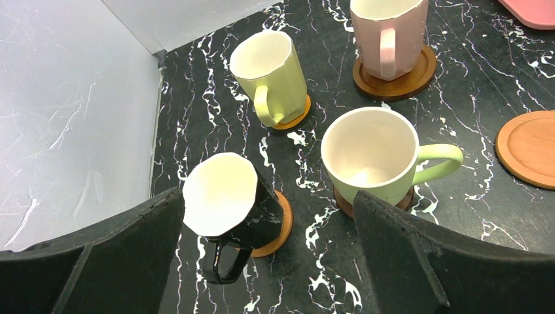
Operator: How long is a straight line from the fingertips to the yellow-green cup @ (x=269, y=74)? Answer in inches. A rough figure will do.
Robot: 8 in
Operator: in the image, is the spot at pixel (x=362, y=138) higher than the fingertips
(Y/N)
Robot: Y
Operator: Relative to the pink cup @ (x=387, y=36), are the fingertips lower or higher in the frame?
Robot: Lower
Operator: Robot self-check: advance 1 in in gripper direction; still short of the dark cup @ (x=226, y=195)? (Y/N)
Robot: Y
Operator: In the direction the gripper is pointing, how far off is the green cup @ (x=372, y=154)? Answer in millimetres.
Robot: 116 mm
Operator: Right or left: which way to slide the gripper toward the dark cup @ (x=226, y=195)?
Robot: Left
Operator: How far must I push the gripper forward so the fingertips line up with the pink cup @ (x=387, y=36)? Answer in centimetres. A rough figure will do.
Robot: 21 cm
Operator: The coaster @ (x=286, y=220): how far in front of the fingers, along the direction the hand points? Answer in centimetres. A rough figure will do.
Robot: 8 cm
